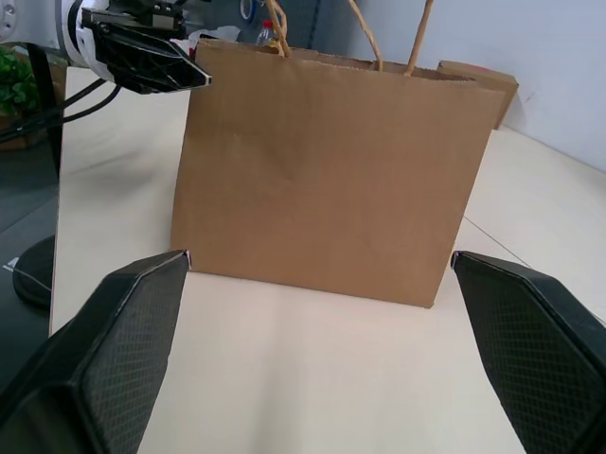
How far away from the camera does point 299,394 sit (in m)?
0.205

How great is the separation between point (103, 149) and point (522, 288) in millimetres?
437

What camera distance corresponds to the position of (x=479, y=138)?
8.71 inches

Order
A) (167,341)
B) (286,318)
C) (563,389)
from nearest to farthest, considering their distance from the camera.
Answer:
1. (563,389)
2. (167,341)
3. (286,318)

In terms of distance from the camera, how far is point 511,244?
0.384m

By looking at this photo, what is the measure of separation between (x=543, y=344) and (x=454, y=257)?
0.042m

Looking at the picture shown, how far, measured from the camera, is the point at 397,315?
0.270 meters

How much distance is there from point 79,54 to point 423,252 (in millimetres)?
282

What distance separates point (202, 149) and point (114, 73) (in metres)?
0.085

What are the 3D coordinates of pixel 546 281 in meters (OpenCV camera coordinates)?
(0.048, 0.011, 0.071)

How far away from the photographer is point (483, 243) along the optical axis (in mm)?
376

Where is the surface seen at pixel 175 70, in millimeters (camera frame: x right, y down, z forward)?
(-71, -92, 217)

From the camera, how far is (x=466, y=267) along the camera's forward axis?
97 mm

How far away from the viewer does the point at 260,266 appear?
26.3 cm

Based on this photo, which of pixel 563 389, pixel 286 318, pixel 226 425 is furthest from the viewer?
pixel 286 318

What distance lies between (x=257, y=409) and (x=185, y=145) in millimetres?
160

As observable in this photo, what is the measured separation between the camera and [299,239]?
25.4 centimetres

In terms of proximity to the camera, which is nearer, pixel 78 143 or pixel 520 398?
pixel 520 398

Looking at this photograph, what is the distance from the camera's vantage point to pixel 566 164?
0.651 m

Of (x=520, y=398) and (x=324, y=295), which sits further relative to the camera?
(x=324, y=295)

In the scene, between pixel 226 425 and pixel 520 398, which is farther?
pixel 226 425

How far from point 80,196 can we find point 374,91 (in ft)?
0.897

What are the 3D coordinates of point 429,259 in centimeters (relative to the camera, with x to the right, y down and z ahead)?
(9.1, 2.3, 25.5)
